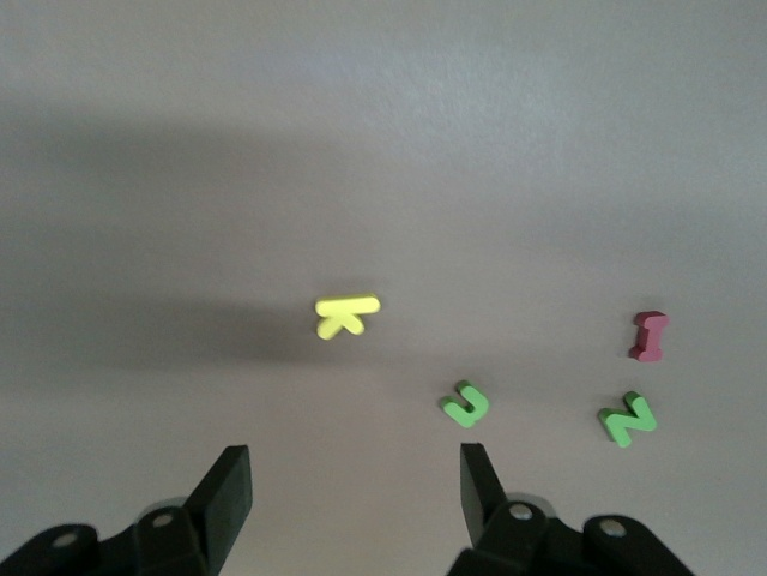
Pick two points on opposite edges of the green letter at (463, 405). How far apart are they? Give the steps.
True size ≈ 2.3 cm
Edge pixels: (452, 417), (478, 391)
Size in the image = √((478 − 452)² + (417 − 391)²) = 37 px
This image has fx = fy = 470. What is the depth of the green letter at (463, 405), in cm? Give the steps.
Depth = focal length × true size ÷ size in the image = 470 × 2.3 ÷ 37 = 29.2 cm
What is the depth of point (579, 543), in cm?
10.4
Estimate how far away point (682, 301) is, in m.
0.290
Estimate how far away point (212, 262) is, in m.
0.239
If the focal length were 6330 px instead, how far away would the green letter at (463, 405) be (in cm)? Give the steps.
Depth = focal length × true size ÷ size in the image = 6330 × 2.3 ÷ 37 = 393.5 cm
